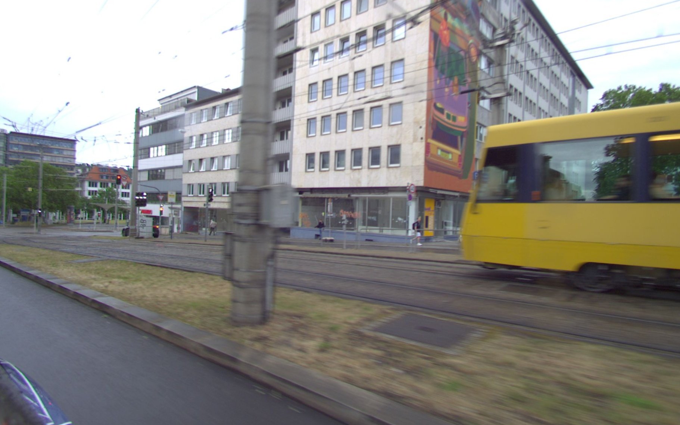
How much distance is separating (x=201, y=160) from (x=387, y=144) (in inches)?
989

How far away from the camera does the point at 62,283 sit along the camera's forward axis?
7.28 m

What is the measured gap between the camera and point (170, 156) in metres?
46.8

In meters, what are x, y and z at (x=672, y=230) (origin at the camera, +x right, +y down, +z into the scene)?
(5.53, 0.28, 6.39)

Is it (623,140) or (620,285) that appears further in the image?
(623,140)

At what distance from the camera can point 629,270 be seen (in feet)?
22.7

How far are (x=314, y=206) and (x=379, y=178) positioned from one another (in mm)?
9283

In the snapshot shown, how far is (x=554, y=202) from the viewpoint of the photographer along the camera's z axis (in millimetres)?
7412

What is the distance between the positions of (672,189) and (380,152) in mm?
19296

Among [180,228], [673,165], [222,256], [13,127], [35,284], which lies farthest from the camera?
[180,228]

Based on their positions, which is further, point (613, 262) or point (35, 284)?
point (35, 284)

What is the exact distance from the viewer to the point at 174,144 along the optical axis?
46150 mm

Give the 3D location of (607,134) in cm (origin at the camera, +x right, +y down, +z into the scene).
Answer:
(491, -141, 699)

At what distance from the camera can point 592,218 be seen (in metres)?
7.07

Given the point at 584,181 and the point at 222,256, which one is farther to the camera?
the point at 222,256

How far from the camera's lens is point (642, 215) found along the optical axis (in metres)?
6.63

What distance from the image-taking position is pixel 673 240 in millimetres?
6390

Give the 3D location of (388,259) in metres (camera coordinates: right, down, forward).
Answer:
(1.64, 1.56, 12.78)

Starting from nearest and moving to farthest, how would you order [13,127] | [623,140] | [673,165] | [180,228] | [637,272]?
1. [673,165]
2. [637,272]
3. [623,140]
4. [13,127]
5. [180,228]

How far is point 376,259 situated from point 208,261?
5.45 m

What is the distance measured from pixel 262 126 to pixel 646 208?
6.65 meters

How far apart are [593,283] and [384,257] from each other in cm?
640

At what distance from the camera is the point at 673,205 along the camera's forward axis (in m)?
6.40
